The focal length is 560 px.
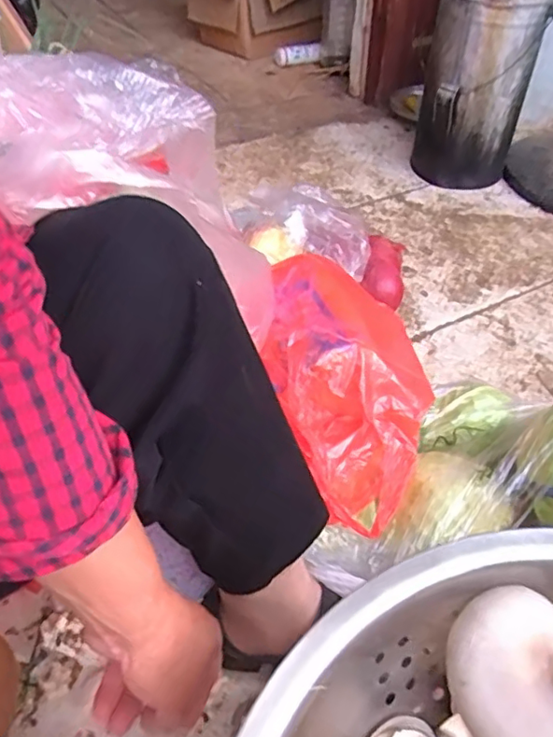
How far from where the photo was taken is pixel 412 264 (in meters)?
1.038

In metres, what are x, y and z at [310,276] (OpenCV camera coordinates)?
(0.041, -0.110, 0.663)

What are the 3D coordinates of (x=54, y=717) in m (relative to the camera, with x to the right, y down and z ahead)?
(-0.215, 0.339, 0.564)

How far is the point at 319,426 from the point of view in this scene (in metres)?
0.583

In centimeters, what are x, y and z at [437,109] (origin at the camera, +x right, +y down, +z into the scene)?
(32.6, -52.5, 111.0)

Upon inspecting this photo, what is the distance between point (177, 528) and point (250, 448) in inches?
3.72

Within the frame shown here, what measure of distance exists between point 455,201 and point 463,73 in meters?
0.246

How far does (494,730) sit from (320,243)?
0.610 m

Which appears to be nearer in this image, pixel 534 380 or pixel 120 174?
pixel 120 174

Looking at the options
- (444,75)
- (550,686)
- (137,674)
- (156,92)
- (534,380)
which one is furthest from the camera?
(444,75)

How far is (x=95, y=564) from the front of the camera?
0.318m

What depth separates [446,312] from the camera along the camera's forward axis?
3.157ft

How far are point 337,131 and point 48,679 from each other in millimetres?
1287

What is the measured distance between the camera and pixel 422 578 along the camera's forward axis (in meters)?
0.309

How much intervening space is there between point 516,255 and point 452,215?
0.169 metres

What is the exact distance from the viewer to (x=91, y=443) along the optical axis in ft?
1.002

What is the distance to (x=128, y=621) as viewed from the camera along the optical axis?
1.101ft

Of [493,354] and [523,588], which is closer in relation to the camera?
[523,588]

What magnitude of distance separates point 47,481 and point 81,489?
0.021 meters

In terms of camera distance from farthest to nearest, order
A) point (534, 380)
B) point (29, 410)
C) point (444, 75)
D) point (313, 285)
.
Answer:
point (444, 75)
point (534, 380)
point (313, 285)
point (29, 410)

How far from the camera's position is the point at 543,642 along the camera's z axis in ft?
1.005

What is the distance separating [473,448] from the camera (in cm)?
63.6

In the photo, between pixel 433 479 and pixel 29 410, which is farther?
pixel 433 479
